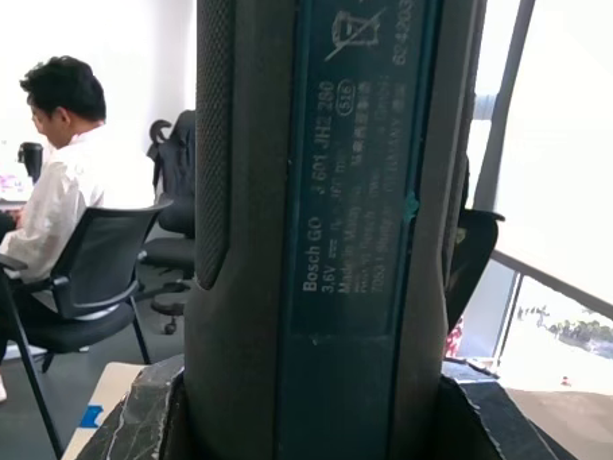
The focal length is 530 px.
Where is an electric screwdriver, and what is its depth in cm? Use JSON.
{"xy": [333, 130], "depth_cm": 5.8}
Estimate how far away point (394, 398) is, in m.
0.068
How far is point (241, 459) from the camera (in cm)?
7.1
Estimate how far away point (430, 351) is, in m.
0.069
